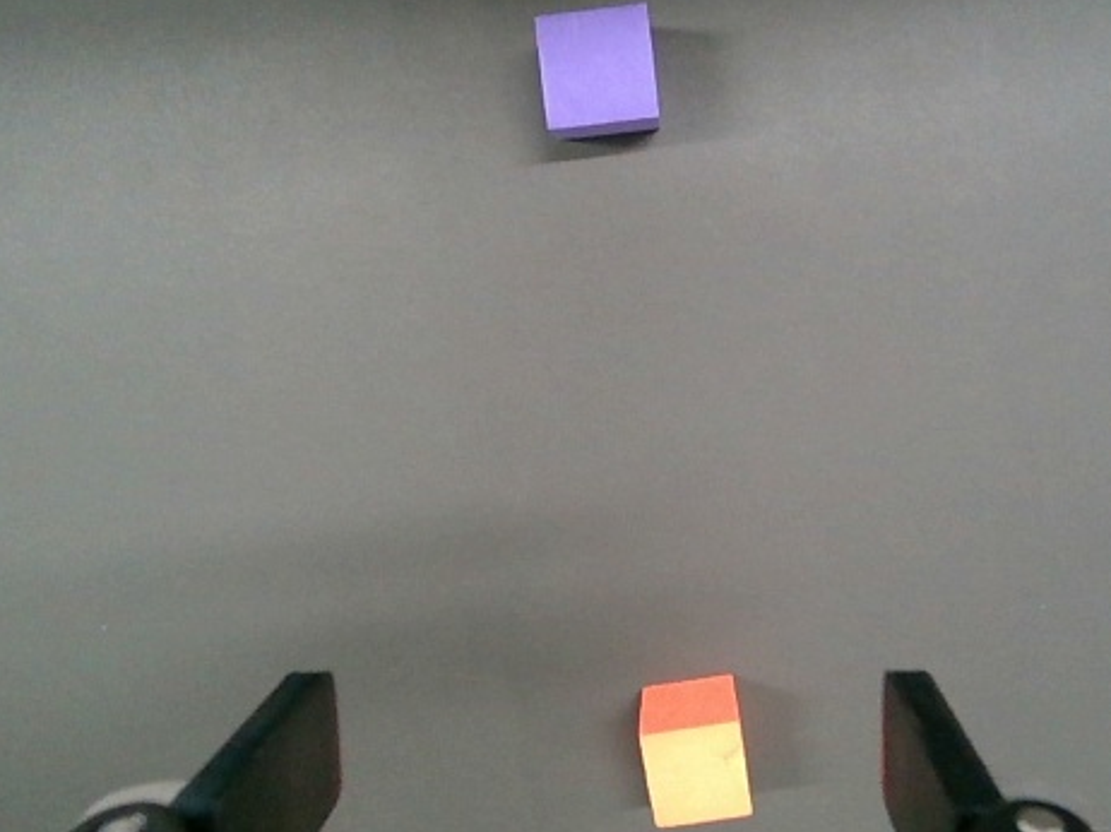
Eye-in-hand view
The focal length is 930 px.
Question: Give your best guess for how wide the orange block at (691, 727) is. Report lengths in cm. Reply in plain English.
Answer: For the orange block at (691, 727), the width is 6 centimetres.

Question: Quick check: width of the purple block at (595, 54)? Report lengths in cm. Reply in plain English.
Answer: From the image, the width of the purple block at (595, 54) is estimated at 6 centimetres.

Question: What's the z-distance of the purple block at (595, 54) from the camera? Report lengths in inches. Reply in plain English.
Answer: The purple block at (595, 54) has a depth from the camera of 20 inches.

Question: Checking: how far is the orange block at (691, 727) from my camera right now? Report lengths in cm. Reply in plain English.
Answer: The orange block at (691, 727) sits 56 centimetres from the camera.

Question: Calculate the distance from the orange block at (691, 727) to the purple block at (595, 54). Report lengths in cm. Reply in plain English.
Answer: The purple block at (595, 54) lies at a distance from the orange block at (691, 727) of about 39 centimetres.

